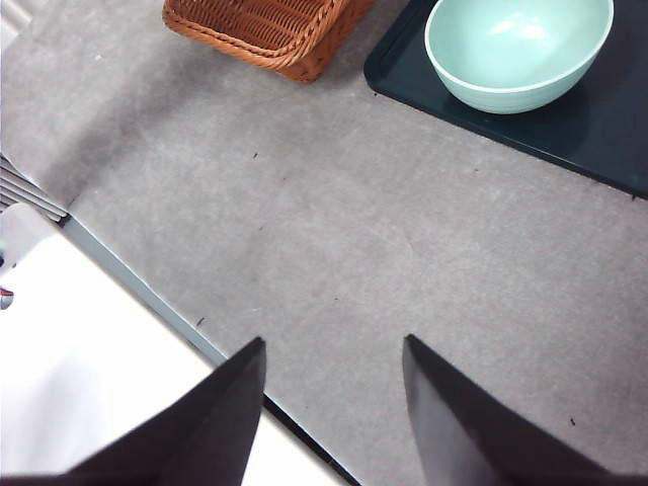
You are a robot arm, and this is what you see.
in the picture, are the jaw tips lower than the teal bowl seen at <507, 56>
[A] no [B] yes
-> B
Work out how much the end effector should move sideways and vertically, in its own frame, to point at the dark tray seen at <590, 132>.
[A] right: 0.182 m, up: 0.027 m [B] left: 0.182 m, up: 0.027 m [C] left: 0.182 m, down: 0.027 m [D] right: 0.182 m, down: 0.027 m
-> A
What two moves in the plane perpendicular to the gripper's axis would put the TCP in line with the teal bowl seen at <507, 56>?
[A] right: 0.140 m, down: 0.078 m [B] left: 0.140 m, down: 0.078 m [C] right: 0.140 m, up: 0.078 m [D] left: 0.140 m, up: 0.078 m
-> C
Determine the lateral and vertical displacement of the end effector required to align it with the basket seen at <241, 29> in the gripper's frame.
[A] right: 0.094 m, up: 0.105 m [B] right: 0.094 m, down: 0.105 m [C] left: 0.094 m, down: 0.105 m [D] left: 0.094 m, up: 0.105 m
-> D
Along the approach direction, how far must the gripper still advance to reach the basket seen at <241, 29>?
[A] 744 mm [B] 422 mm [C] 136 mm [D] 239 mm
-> B
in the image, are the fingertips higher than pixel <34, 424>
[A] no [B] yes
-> B
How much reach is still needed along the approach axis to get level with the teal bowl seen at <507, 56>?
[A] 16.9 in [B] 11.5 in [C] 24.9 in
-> B
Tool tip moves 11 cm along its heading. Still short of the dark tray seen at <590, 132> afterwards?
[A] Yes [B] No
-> A
